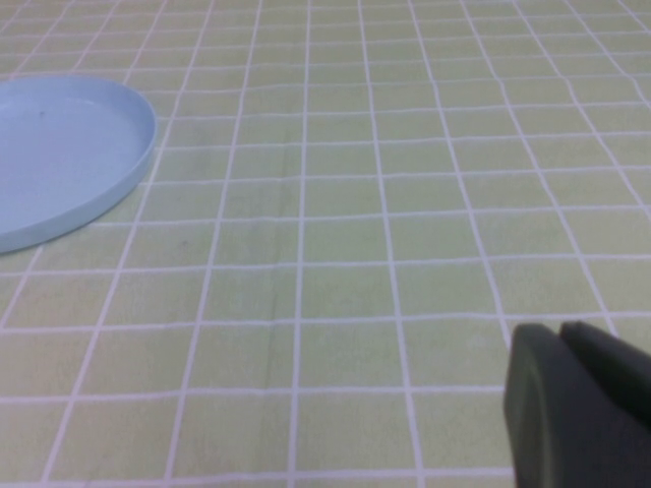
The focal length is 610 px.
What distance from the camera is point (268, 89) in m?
0.46

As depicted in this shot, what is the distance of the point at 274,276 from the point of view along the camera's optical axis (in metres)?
0.31

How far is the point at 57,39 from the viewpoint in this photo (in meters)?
0.53

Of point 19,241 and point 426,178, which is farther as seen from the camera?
point 426,178

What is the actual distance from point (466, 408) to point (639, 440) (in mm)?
181

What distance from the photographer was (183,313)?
0.29 metres

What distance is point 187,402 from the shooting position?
0.26 m

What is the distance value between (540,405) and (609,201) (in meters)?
0.30

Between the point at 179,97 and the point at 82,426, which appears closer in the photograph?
the point at 82,426

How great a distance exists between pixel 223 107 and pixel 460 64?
0.19 m

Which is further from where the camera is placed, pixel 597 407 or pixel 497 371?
pixel 497 371

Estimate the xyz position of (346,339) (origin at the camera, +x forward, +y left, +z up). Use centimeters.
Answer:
(28.0, -1.4, -4.0)

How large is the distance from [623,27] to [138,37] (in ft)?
1.35

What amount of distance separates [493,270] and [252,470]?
6.15 inches

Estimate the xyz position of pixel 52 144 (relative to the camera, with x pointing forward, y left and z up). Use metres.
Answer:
(0.405, 0.174, 0.070)

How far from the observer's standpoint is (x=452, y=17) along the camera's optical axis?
0.54m

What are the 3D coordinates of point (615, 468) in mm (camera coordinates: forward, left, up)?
(70, -34, -25)

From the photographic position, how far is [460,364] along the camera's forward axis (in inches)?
10.57

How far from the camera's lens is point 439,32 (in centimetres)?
52.1

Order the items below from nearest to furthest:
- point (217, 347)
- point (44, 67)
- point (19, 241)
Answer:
point (217, 347), point (19, 241), point (44, 67)

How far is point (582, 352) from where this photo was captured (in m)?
0.10

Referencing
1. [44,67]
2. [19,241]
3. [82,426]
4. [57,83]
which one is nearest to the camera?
[82,426]

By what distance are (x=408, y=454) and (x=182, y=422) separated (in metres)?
0.09
